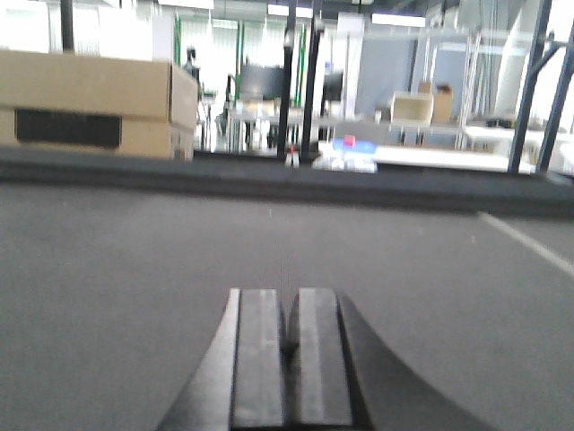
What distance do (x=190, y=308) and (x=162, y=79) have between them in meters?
0.649

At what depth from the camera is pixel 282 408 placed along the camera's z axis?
0.078m

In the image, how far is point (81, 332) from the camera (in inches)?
17.68

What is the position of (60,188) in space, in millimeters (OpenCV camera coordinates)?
(-498, -29, 992)

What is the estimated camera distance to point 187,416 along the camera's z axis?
76 millimetres

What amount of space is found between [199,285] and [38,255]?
24.8 cm

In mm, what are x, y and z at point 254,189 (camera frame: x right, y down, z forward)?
(-73, -28, 1024)

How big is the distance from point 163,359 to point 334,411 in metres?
0.371

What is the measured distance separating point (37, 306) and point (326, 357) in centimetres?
49.6

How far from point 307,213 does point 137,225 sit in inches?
13.40

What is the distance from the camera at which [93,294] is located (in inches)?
20.86

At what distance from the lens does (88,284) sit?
0.555 m

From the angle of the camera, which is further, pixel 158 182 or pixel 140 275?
pixel 158 182

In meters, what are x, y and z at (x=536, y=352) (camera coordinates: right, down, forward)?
(0.261, 0.158, 0.467)

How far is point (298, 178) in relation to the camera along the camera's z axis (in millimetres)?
1009

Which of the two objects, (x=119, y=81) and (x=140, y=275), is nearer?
(x=140, y=275)

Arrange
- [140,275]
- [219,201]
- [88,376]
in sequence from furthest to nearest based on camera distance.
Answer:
[219,201]
[140,275]
[88,376]

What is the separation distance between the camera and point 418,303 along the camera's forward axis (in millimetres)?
557

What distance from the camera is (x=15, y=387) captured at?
363 mm

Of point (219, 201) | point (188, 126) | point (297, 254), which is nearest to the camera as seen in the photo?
point (297, 254)

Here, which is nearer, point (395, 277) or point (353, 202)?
point (395, 277)

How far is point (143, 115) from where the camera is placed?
3.316ft

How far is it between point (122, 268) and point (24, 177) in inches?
22.82
